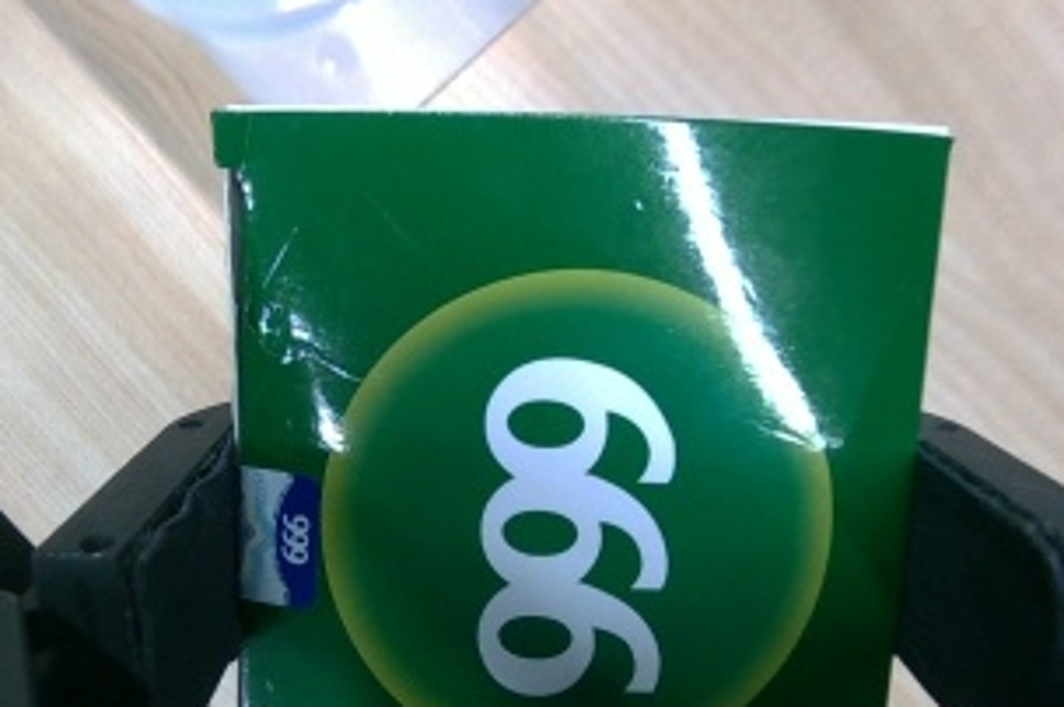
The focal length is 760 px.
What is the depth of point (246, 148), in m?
0.08
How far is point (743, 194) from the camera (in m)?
0.08
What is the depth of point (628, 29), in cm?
22.5
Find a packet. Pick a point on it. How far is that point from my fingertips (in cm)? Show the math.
Where the fingertips would meet: at (544, 450), depth ≈ 11.2 cm
Packet: at (582, 313), depth ≈ 8.0 cm
Ahead = object depth - fingertip depth = 8.0 - 11.2 = -3.2 cm
Right of the fingertips ≈ 0.1 cm
Down from the fingertips ≈ -1.7 cm
Distance = √(ahead² + right² + down²) = √((-3.2)² + 0.1² + (-1.7)²) = 3.6 cm
